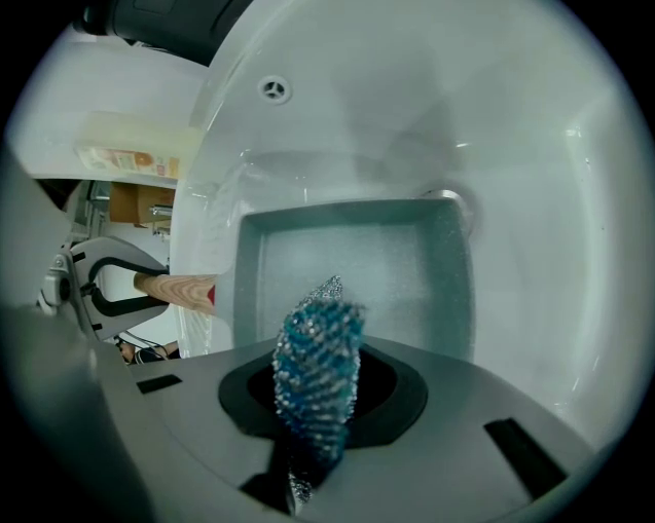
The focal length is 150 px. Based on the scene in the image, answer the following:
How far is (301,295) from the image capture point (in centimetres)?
14.9

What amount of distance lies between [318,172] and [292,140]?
0.05 m

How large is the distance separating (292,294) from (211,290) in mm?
79

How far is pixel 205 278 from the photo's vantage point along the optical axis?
128 millimetres

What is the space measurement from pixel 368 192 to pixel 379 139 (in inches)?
2.12

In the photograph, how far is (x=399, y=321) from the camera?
131 millimetres

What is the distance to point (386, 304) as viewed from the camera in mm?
135

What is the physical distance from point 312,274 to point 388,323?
0.09 m

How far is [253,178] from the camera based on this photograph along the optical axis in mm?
164

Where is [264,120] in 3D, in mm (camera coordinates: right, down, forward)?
(-58, -130, 107)

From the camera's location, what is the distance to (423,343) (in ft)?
0.40

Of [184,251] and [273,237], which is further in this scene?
[184,251]

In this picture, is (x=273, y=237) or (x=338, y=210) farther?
(x=273, y=237)

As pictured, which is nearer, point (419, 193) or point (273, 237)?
point (419, 193)

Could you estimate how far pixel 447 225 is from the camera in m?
0.11

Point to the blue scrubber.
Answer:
[320,347]

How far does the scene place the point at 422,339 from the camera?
12.3cm

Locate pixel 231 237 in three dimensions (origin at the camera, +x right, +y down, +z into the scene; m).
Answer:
(-0.108, -0.026, 0.158)
